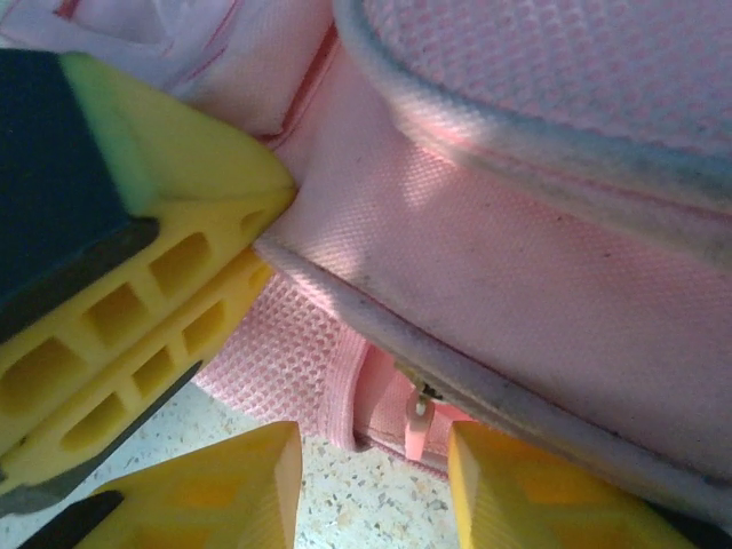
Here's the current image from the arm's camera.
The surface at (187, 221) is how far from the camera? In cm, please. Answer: Looks like 6.1 cm.
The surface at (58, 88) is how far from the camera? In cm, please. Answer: Looks like 6.1 cm.
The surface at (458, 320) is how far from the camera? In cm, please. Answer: Looks like 7.1 cm.
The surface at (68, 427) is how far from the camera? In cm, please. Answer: Looks like 6.3 cm.
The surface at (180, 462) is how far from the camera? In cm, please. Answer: Looks like 7.3 cm.
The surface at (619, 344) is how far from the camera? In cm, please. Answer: Looks like 6.2 cm.
